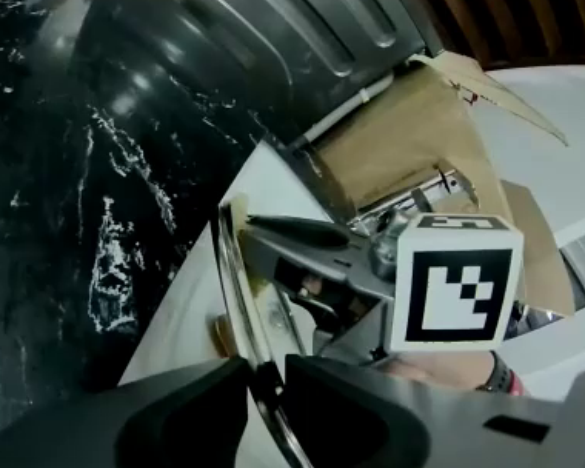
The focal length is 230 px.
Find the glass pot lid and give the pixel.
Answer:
(244, 302)

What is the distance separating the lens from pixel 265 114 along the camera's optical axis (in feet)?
0.87

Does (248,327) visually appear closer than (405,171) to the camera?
Yes

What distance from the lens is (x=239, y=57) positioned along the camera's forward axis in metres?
0.37

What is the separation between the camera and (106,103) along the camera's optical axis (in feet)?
0.29

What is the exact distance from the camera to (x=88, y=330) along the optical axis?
0.171ft

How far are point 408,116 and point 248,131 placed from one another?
298 mm

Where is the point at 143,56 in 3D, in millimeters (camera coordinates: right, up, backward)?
(-107, 138, -131)

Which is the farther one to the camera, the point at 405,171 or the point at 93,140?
the point at 405,171

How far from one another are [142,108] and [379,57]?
0.44 meters

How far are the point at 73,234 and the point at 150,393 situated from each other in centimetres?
5.9

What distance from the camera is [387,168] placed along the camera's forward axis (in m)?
0.39

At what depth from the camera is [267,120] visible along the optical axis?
0.855ft

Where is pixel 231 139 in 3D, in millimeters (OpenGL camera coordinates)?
(-47, 77, -176)

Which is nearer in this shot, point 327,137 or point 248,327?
point 248,327

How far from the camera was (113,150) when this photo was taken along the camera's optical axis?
0.08 meters

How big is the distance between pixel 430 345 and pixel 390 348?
0.071 feet

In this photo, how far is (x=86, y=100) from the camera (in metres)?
0.08
